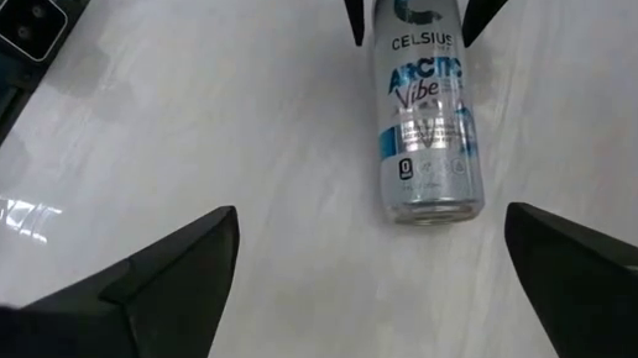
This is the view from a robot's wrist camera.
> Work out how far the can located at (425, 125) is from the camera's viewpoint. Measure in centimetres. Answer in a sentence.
The camera depth at the can located at (425, 125) is 21.5 centimetres.
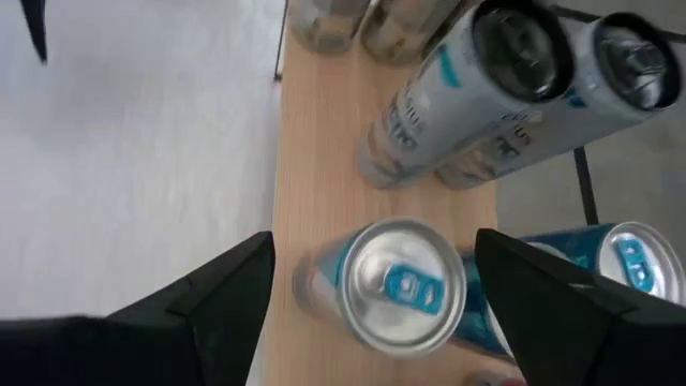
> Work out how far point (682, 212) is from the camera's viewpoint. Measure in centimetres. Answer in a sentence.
The camera depth at point (682, 212) is 171.1 centimetres.
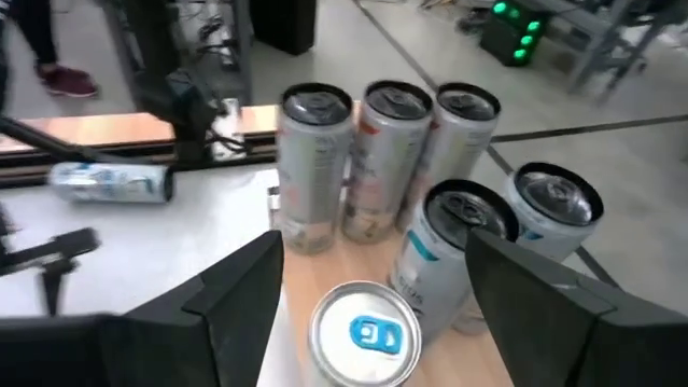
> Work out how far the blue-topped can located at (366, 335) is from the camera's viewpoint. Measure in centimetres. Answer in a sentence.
The camera depth at the blue-topped can located at (366, 335) is 16.4 centimetres.
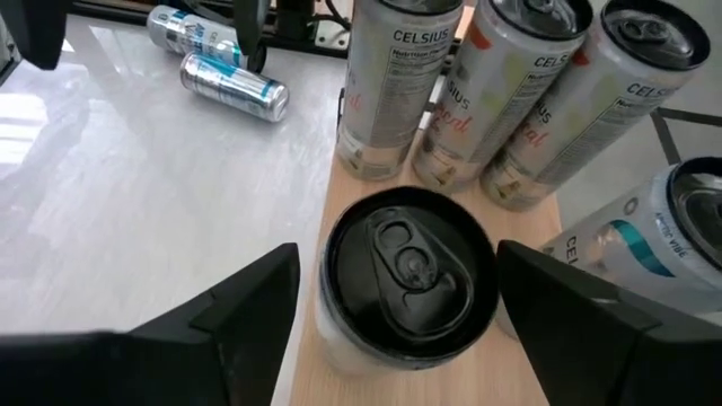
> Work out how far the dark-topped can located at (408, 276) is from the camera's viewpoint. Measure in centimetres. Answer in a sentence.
The camera depth at the dark-topped can located at (408, 276) is 11.5 centimetres.
